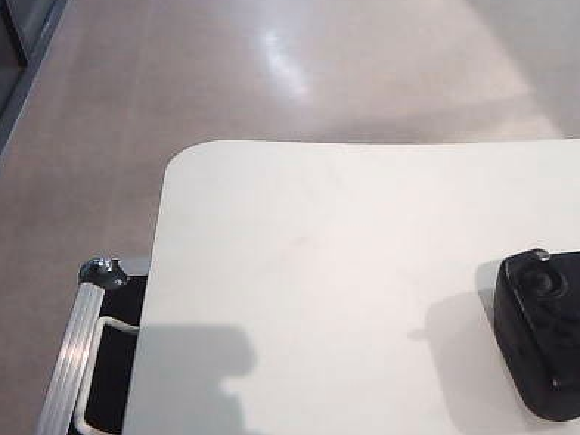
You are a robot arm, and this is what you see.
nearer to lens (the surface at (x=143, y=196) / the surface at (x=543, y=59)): The surface at (x=143, y=196).
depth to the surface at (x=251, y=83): 2.18 meters.
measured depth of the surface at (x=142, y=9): 2.65 meters.
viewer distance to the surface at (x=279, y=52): 2.35 meters.
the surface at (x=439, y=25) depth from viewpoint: 2.47 meters.
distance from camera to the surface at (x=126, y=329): 0.46 meters.
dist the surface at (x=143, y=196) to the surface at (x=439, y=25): 1.35 meters.
